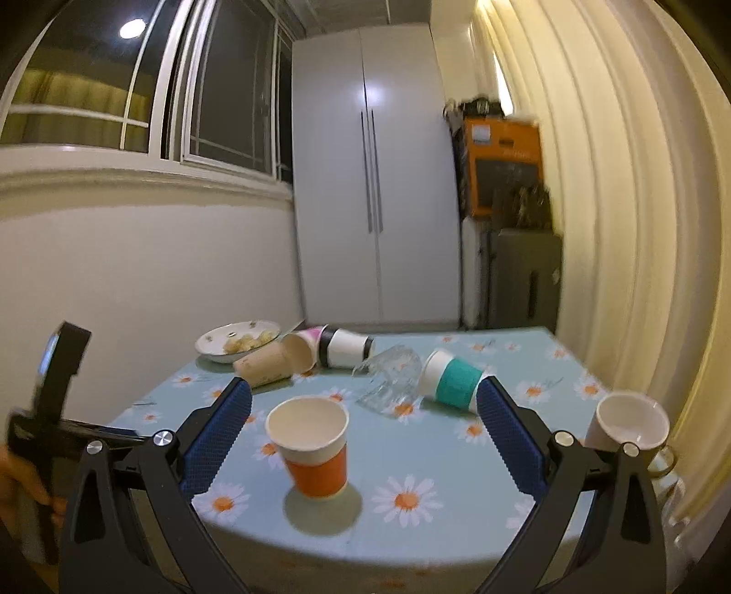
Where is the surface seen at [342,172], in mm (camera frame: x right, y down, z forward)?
(-120, -804, 1589)

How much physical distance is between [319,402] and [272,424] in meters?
0.049

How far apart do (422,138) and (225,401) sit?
1.761 metres

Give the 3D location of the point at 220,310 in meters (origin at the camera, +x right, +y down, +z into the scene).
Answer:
(-0.568, 0.027, 1.030)

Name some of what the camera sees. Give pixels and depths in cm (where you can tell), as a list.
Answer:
- bowl (215,350)
- black-and-white cup (345,348): 47.0 cm
- clear glass (391,375)
- tan cup (274,361): 43.3 cm
- teal-banded cup (450,379): 33.7 cm
- orange cup (315,446)

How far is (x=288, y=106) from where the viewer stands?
1.542 metres

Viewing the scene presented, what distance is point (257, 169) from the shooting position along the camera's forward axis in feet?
4.371

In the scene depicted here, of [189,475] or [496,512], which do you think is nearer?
[189,475]

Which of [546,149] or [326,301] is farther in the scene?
[326,301]

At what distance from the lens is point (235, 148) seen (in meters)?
1.122

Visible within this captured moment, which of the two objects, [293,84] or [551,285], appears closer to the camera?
[551,285]

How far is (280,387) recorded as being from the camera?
1.443ft

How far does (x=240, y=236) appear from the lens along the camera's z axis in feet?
3.809

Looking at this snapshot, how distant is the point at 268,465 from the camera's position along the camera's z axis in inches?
10.57

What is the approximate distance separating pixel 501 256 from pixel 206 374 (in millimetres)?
1157

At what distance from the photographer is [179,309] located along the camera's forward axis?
797mm

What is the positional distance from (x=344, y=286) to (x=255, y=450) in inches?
59.39

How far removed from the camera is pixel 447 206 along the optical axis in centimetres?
154.5
